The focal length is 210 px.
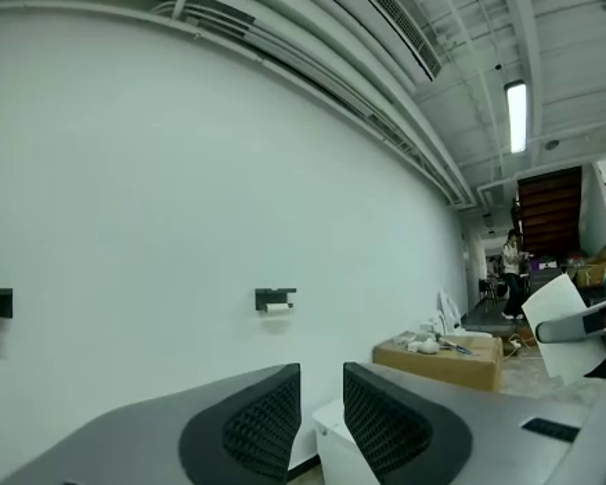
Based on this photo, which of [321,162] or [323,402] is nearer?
[323,402]

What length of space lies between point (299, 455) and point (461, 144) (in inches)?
146.55

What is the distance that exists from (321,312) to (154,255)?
87.7 centimetres

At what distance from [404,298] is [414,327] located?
1.275 ft

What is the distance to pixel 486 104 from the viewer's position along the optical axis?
1586 mm

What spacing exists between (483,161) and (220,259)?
150.55 inches

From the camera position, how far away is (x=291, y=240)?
1111mm

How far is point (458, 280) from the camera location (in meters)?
3.279

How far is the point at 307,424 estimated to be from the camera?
3.043 ft

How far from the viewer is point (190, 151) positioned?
0.863 m

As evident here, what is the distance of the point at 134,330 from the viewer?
0.602 meters

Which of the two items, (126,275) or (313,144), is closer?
(126,275)

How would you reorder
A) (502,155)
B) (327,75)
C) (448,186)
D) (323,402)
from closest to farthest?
(323,402) → (327,75) → (502,155) → (448,186)

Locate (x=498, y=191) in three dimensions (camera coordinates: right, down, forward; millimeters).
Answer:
(3608, -1043, 2941)

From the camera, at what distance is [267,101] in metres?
1.191

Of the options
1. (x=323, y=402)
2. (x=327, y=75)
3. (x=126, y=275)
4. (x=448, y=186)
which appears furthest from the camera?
(x=448, y=186)

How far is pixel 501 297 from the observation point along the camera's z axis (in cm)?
439.4

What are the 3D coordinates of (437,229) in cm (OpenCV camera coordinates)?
(202.5, -23.3, 279.5)

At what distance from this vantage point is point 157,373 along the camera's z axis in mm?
605

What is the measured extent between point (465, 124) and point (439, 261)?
1.858m

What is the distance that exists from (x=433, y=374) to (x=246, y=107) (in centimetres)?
195.4

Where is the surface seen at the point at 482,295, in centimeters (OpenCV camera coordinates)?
(532.4, 149.5, 482.2)

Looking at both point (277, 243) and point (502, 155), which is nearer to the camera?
point (277, 243)
